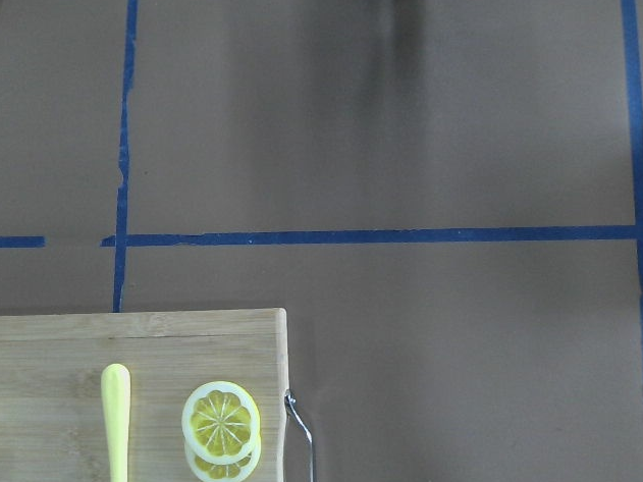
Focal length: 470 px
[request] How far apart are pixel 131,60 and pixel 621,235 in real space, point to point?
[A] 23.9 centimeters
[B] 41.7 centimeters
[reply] [B] 41.7 centimeters
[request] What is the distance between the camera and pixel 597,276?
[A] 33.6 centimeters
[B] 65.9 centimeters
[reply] [A] 33.6 centimeters
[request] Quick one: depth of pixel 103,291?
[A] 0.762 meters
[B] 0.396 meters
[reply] [B] 0.396 meters
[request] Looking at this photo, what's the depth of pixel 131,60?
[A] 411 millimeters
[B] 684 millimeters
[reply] [A] 411 millimeters
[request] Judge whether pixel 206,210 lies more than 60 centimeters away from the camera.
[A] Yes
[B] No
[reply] [B] No
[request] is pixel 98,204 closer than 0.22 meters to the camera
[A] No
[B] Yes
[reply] [A] No
